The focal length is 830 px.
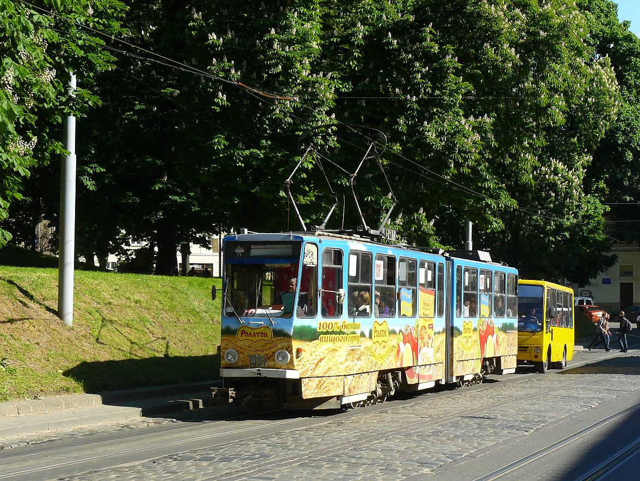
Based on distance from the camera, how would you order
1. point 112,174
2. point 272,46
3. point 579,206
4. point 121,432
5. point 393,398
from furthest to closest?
point 579,206
point 112,174
point 272,46
point 393,398
point 121,432

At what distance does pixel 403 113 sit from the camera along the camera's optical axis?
82.5 ft

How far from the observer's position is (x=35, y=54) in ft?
41.7

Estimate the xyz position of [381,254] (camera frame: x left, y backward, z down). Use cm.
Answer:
(-117, -1568, 26)

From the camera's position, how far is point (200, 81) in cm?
2374

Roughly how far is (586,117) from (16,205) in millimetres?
22444

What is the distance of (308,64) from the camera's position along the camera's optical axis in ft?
77.0

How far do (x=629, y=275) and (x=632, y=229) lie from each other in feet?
73.2

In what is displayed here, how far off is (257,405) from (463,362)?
25.1ft

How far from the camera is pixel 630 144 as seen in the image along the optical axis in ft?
152

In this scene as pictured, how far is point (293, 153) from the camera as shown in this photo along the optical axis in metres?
24.0

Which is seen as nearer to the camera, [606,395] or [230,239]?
[230,239]

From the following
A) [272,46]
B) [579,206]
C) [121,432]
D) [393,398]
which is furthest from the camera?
[579,206]

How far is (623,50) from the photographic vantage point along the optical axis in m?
46.0

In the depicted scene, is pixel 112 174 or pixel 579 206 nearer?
pixel 112 174

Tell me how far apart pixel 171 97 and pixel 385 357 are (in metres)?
13.1

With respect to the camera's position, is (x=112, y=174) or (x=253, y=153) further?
(x=112, y=174)

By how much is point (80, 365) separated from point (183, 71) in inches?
457

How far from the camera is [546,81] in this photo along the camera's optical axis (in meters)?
27.4

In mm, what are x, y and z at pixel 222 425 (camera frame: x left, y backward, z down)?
(1516, -12990, 2871)

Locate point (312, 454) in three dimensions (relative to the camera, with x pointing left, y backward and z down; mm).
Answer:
(85, -10008, 2564)

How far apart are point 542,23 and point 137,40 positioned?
47.1 feet

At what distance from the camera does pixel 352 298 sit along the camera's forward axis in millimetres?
14720
